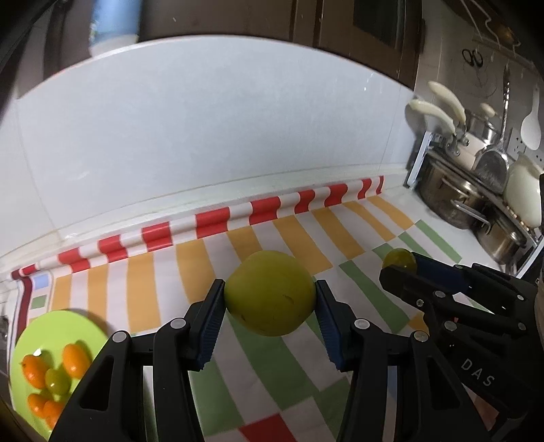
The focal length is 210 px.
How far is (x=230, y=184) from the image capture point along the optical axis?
0.882 feet

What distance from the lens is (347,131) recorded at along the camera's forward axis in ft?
0.977

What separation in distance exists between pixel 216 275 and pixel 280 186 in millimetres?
157

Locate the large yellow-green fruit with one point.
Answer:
(269, 292)

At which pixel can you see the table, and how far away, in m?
(401, 203), 0.383 m

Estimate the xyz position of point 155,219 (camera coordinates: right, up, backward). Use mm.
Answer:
(-140, 15, -231)

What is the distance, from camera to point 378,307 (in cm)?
20.9

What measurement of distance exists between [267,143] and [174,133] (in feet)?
0.388

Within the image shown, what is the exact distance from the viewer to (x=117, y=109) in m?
0.142

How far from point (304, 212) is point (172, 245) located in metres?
0.204

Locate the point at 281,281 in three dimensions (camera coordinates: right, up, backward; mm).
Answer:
(5, -23, -96)

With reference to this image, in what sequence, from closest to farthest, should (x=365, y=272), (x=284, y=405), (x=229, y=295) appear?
(x=229, y=295) < (x=284, y=405) < (x=365, y=272)

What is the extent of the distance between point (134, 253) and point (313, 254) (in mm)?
237

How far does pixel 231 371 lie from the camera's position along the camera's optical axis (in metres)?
0.151

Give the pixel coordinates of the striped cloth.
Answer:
(238, 244)

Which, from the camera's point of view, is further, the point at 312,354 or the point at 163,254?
the point at 163,254

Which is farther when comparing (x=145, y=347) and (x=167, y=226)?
(x=167, y=226)

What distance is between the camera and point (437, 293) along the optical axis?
0.277 feet

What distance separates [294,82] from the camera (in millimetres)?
211

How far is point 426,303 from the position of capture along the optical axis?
0.086 metres
